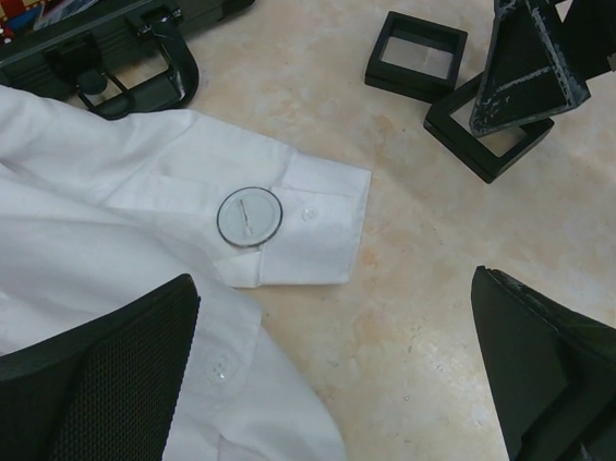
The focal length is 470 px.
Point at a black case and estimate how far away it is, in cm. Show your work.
Position in the image: (61, 62)
Opposite edges: (100, 2), (127, 114)
Apparent span = √((127 − 100)² + (114 − 2)²) = 115 px
Physical span ≈ 8.0 cm
Depth = focal length × physical span / apparent span = 470 × 8.0 / 115 = 32.7 cm
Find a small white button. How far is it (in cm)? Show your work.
Position in the image: (250, 213)
Opposite edges: (217, 217), (281, 217)
Apparent span = 281 − 217 = 64 px
Physical span ≈ 4.2 cm
Depth = focal length × physical span / apparent span = 470 × 4.2 / 64 = 30.8 cm
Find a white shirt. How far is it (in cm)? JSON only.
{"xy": [45, 205], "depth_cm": 27.3}
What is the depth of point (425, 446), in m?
0.260
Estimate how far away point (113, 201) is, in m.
0.297
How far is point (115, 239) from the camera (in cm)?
24.2
